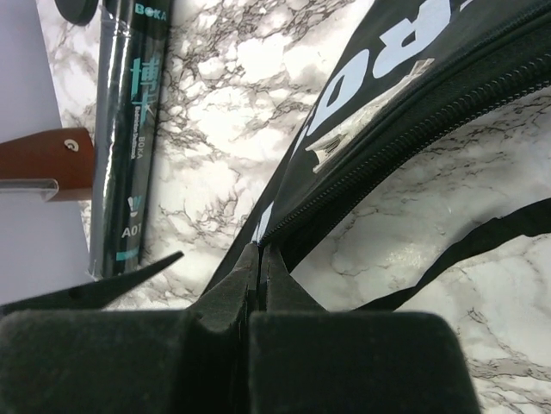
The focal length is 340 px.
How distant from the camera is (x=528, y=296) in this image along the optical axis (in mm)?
232

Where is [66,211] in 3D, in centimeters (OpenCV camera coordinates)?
(-39.3, 0.6, 62.3)

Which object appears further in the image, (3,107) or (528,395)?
(3,107)

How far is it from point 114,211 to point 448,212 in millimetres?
388

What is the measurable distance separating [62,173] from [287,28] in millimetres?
398

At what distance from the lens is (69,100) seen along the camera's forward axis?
559 mm

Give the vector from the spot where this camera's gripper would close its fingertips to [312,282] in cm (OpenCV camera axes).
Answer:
(4.1, 5.4, 18.8)

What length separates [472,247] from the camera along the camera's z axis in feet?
0.811

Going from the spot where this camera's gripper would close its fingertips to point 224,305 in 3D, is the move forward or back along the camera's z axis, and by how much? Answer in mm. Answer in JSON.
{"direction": "back", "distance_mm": 66}

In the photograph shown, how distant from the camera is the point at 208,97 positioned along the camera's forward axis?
372 millimetres

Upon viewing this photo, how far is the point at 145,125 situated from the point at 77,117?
0.236 metres

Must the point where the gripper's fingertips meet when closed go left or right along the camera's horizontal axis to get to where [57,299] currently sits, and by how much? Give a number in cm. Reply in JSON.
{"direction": "left", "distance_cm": 11.1}

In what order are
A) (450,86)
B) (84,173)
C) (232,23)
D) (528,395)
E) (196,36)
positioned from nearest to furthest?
(450,86), (528,395), (232,23), (196,36), (84,173)

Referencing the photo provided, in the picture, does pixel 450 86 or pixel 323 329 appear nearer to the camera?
pixel 323 329

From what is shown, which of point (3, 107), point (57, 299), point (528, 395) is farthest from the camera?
point (3, 107)

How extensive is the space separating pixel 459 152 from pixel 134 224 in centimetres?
39.6

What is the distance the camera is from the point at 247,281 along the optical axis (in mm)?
101

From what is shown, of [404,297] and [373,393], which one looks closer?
[373,393]

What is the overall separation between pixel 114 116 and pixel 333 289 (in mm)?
308

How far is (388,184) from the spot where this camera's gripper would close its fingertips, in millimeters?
163

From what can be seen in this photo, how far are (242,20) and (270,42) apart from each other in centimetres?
4.3

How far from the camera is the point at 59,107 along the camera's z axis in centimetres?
58.3

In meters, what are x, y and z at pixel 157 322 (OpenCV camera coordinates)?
(-0.012, 0.011, 0.034)

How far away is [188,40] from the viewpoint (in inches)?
14.77

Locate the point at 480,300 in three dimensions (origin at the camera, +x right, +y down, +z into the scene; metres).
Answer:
(0.152, 0.069, 0.250)

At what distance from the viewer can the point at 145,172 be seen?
43.9 cm

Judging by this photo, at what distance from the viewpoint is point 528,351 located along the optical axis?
0.239 metres
